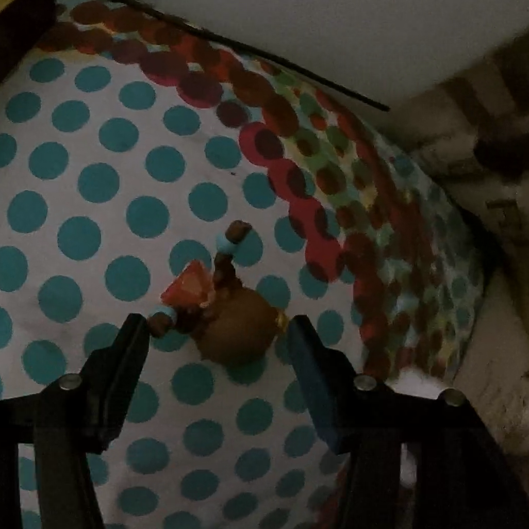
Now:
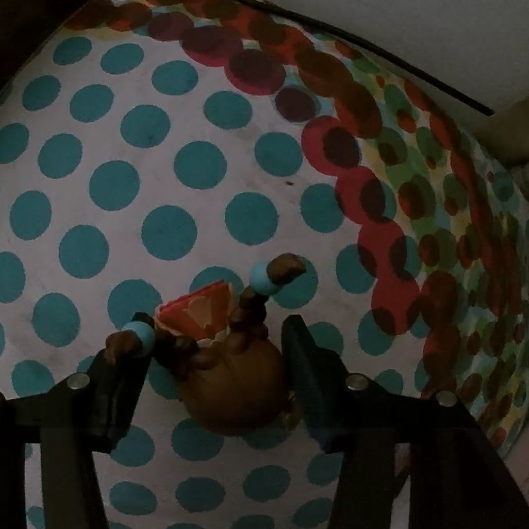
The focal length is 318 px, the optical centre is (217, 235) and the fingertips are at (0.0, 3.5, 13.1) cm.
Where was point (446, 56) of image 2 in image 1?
[350, 68]
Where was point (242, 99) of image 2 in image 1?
[192, 112]
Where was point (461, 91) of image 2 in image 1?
[361, 93]
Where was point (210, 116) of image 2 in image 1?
[169, 126]
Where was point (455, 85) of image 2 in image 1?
[356, 89]
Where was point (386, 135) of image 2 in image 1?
[302, 134]
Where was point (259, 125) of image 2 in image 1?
[206, 131]
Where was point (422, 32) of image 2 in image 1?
[329, 51]
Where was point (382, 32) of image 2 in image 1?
[294, 50]
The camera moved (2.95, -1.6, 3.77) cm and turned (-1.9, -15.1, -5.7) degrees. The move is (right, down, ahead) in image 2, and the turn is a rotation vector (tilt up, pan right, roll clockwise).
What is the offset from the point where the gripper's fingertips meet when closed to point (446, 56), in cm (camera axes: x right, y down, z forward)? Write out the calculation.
Match in image 1: (350, 68)
Lens distortion: too large to triangulate
Estimated depth ≈ 14.2 cm
Right of the camera ≈ 15.0 cm
Down from the camera ≈ -11.7 cm
From the fingertips = (right, down, depth) − fingertips = (15.0, -11.7, 14.2) − (0.0, 3.5, 13.1) = (15.0, -15.2, 1.1) cm
Would closing now pinch that exact spot? no
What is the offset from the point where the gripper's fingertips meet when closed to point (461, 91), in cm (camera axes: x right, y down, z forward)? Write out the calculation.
Match in image 1: (361, 93)
Lens distortion: too large to triangulate
Estimated depth ≈ 15.0 cm
Right of the camera ≈ 16.5 cm
Down from the camera ≈ -9.8 cm
From the fingertips = (right, down, depth) − fingertips = (16.5, -9.8, 15.0) − (0.0, 3.5, 13.1) = (16.5, -13.3, 1.9) cm
Would closing now pinch that exact spot? no
